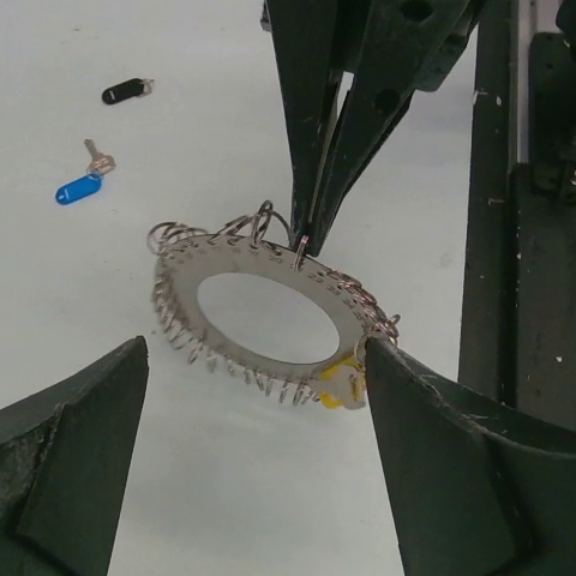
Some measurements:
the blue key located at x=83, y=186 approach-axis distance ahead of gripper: 29.2 cm
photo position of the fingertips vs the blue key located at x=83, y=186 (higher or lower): lower
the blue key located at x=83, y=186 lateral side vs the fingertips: left
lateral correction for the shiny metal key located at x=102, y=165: 15.6 cm to the left
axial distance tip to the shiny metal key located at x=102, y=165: 31.8 cm
